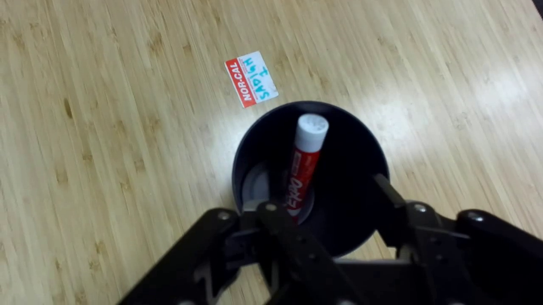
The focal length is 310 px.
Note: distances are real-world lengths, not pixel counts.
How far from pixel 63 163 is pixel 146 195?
7.5 centimetres

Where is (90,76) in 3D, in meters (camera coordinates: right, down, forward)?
(-0.164, -0.070, 0.283)

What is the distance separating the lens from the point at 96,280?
25.2 cm

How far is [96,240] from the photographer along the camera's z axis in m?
0.258

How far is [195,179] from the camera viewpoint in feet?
0.906

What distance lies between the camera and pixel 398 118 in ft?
1.022

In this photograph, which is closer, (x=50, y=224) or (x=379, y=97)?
(x=50, y=224)

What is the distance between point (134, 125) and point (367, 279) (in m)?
0.250

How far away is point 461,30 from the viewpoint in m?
0.340

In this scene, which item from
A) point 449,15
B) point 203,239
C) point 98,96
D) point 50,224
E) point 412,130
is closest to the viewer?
point 203,239

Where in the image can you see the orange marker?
(303, 169)

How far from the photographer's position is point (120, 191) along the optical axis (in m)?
0.268

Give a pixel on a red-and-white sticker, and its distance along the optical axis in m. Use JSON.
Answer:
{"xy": [251, 79], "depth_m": 0.301}

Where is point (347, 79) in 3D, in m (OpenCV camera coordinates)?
(0.077, -0.076, 0.314)

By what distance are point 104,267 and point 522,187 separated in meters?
0.394

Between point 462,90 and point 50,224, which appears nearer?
point 50,224

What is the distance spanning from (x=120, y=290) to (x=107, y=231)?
0.049m

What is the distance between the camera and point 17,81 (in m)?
0.275

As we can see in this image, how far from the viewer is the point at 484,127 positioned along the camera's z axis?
319mm
